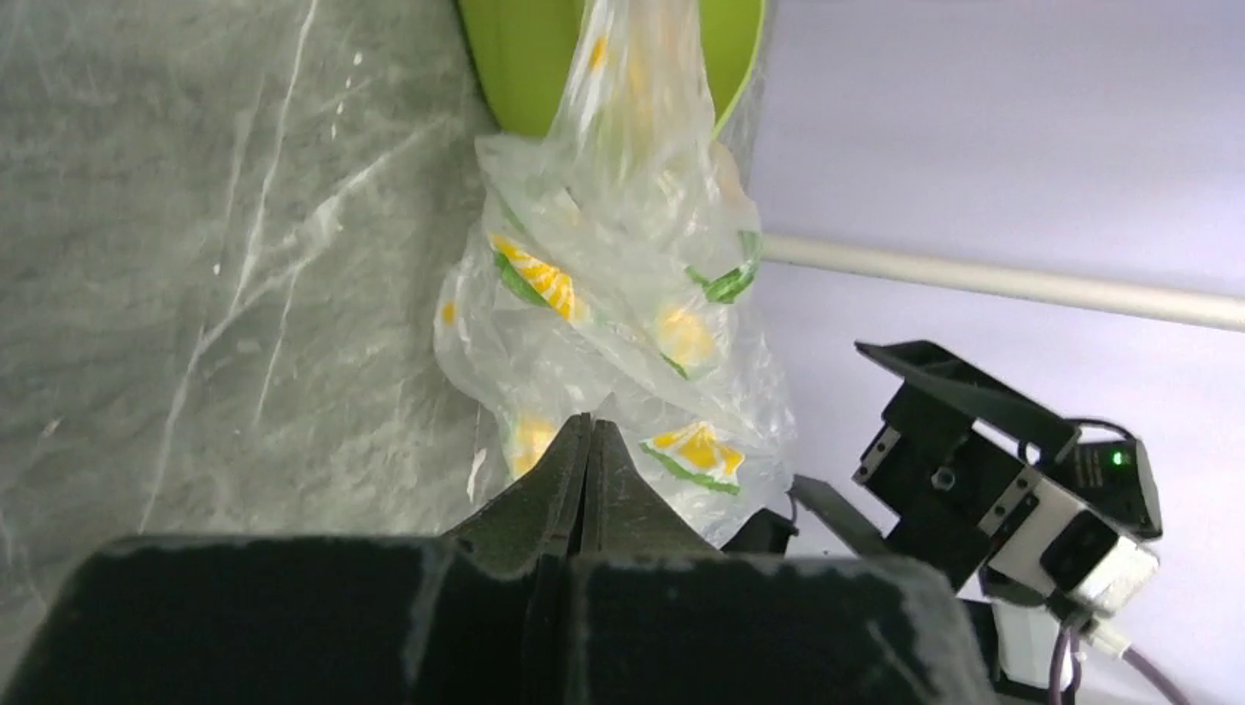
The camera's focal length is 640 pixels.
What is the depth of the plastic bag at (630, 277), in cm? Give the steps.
Actual size ≈ 14.7 cm
Opposite edges: (438, 310), (758, 256)
Size in pixels = sqrt((758 - 438)^2 + (310 - 256)^2) = 325 px
Depth = focal length * actual size / size in pixels = 640 * 14.7 / 325 = 28.9 cm
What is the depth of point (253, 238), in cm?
21.3
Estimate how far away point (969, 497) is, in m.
0.379
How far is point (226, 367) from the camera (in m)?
0.213
